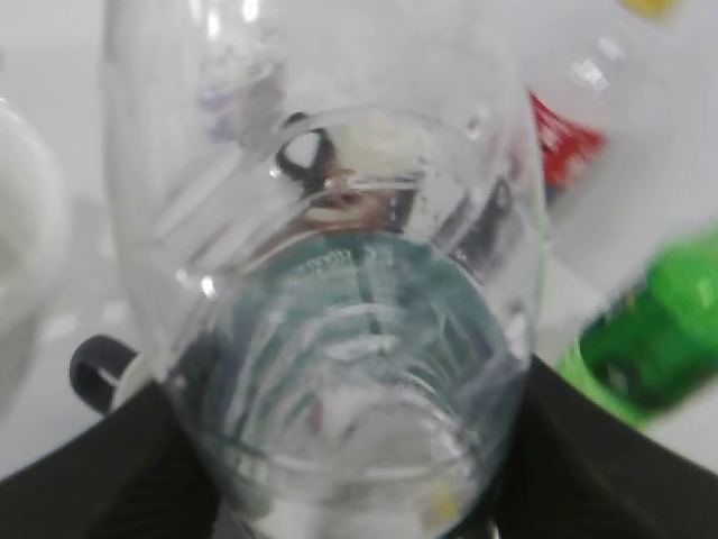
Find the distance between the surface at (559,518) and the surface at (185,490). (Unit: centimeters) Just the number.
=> 4.9
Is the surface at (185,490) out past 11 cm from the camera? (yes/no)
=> no
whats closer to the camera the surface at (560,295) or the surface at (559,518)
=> surface at (559,518)
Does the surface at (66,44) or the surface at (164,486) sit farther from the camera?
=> surface at (66,44)
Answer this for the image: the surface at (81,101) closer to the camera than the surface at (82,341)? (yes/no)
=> no
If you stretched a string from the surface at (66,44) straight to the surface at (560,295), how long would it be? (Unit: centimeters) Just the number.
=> 44.6
